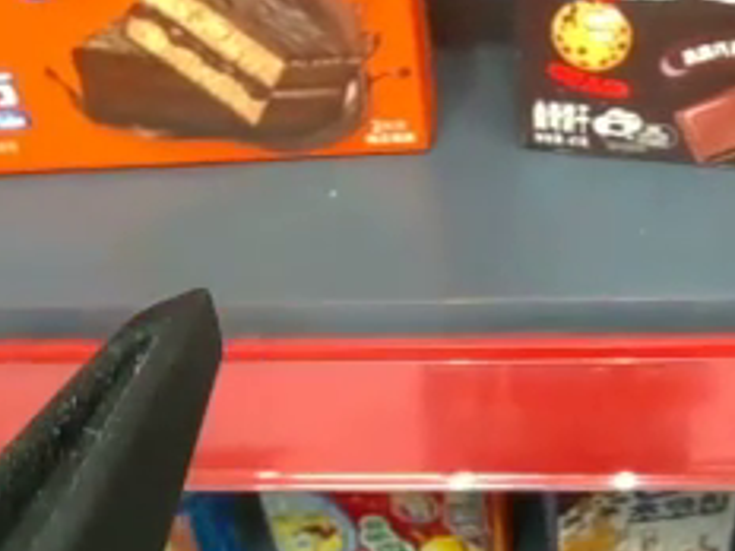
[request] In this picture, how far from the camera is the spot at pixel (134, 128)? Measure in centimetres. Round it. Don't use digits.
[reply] thirty-one centimetres
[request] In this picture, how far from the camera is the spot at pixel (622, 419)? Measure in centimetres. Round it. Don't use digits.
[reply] twenty-five centimetres
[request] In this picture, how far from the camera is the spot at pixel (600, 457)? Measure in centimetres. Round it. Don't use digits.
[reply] twenty-six centimetres
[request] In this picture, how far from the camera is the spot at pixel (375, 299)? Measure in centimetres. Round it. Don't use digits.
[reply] twenty-seven centimetres
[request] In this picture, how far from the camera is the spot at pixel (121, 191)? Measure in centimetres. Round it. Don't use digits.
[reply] thirty-two centimetres
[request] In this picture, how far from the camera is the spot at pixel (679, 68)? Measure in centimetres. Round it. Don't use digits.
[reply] twenty-eight centimetres
